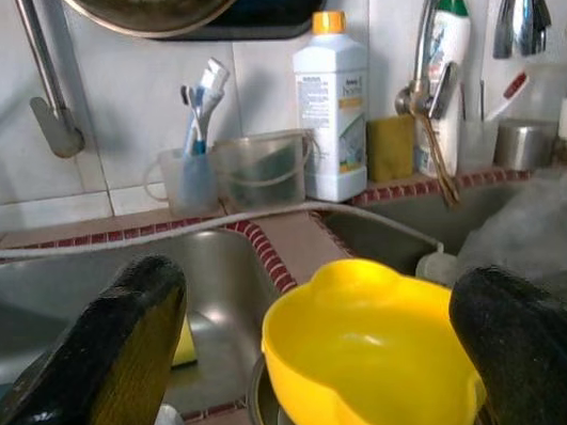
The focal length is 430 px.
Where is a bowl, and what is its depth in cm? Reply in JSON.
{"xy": [377, 363], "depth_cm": 24.2}
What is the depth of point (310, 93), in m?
0.535
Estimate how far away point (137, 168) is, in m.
0.579
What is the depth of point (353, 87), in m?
0.529
